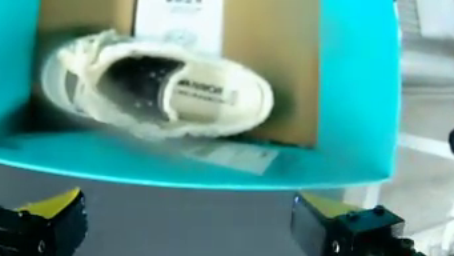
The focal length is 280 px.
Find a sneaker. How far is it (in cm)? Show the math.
Position in the image: (151, 88)
Endpoints: (142, 136), (169, 45)
Span in pixels = √((169 − 142)² + (136 − 45)²) = 95 px
True span ≈ 8.5 cm
Distance = focal length × true span / span in pixels = 280 × 8.5 / 95 = 25.1 cm
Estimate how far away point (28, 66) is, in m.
0.324
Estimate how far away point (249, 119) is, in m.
0.299
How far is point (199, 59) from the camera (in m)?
0.288
